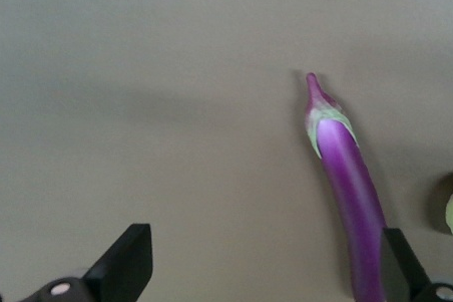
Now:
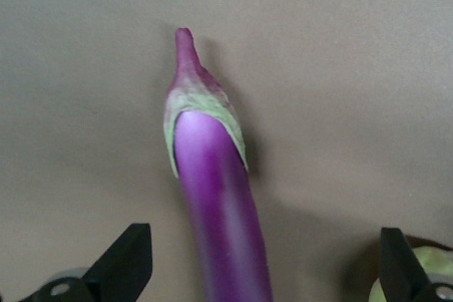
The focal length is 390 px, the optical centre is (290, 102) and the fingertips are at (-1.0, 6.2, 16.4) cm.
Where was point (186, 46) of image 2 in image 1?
[314, 83]
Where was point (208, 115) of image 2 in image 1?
[334, 120]
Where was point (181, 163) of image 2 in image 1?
[323, 150]
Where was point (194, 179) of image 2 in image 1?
[331, 158]
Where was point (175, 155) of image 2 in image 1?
[318, 146]
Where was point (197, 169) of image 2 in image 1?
[332, 152]
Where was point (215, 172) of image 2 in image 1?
[343, 151]
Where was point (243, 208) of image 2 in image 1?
[360, 169]
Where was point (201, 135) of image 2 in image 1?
[332, 132]
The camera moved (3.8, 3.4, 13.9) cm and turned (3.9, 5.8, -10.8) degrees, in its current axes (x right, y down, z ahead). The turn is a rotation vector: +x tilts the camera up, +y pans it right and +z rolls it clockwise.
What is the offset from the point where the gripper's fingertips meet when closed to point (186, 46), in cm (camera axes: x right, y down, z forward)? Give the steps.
Match in image 1: (314, 83)
Lens distortion: small
With the camera's turn undone = (314, 83) rotated by (-3.9, -5.8, 10.8) degrees = (275, 111)
Shift in x = 275 - 186 = 89 px
Pixels from centre = 275 - 290 = -15 px
Depth = (focal length * move right - pixels from centre * move ahead) / shift = (390 * 3.8 - (-15) * 13.9) / 89 = (1482 - (-208.5)) / 89 = 1690.5 / 89 = 19.0 cm
Right of the camera = (x - centre x) * depth / focal length = (186 - 290) * 19.0 / 390 = -5.1 cm
Down from the camera = (y - centre y) * depth / focal length = (46 - 102) * 19.0 / 390 = -2.7 cm
From the fingertips = (right, down, depth) - fingertips = (-5.1, -2.7, 19.0) - (-1.0, 6.2, 16.4) = (-4.1, -8.9, 2.6) cm
Between the fingers? no
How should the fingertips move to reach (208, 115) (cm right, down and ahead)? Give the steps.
Match in image 1: (334, 120)
Lens distortion: small
With the camera's turn undone = (334, 120) rotated by (-3.9, -5.8, 10.8) degrees = (288, 151)
Shift in x = 288 - 208 = 80 px
Pixels from centre = 288 - 290 = -2 px
Depth = (focal length * move right - pixels from centre * move ahead) / shift = (390 * 3.8 - (-2) * 13.9) / 80 = (1482 - (-27.8)) / 80 = 1509.8 / 80 = 18.9 cm
Right of the camera = (x - centre x) * depth / focal length = (208 - 290) * 18.9 / 390 = -4.0 cm
Down from the camera = (y - centre y) * depth / focal length = (115 - 102) * 18.9 / 390 = 0.6 cm
From the fingertips = (right, down, depth) - fingertips = (-4.0, 0.6, 18.9) - (-1.0, 6.2, 16.4) = (-3.0, -5.6, 2.5) cm
Between the fingers? no
